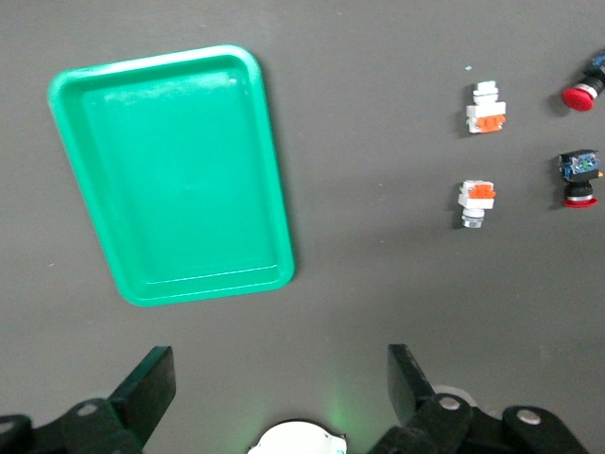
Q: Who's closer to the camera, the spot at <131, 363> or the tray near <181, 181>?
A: That would be the tray near <181, 181>.
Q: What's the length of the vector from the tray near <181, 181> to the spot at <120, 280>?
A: Approximately 17.5 cm.
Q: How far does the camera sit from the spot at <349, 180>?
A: Approximately 51.5 cm.
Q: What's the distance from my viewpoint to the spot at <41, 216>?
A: Around 52.9 cm.
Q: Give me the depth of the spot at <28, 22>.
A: The spot at <28, 22> sits about 44.3 cm away.
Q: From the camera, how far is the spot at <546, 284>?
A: The depth is 57.7 cm.
